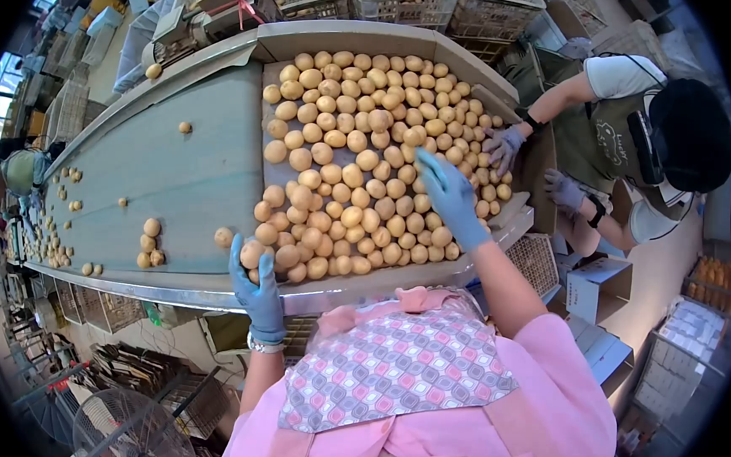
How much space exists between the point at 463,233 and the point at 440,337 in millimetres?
208

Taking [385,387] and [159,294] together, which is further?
[159,294]

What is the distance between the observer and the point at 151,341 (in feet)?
5.147

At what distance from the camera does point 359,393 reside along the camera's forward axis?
0.217m

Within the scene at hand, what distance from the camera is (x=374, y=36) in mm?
452

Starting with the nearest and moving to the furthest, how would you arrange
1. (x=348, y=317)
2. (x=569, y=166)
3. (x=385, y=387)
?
(x=385, y=387) → (x=348, y=317) → (x=569, y=166)

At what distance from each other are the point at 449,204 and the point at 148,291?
0.709 m

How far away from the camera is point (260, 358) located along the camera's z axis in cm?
37.8

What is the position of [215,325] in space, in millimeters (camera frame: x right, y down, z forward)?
(-592, 388, 846)

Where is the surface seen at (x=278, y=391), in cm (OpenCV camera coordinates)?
(-10.0, 19.1, 24.6)

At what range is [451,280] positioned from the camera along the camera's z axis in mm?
539

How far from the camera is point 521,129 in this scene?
57.5cm

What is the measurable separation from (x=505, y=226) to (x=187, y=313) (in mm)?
1337

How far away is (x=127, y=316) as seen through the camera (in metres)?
0.879

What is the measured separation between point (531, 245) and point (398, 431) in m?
1.271

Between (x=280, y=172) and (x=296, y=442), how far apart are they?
47.3cm

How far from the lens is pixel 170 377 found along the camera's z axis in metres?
1.329

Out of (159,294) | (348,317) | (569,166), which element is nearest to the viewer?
(348,317)

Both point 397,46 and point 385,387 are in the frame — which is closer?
point 385,387

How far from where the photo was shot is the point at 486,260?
398mm

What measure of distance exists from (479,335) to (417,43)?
23.57 inches

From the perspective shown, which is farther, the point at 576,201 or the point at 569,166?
the point at 569,166

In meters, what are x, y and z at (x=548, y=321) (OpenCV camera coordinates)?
(0.271, 0.137, 0.292)
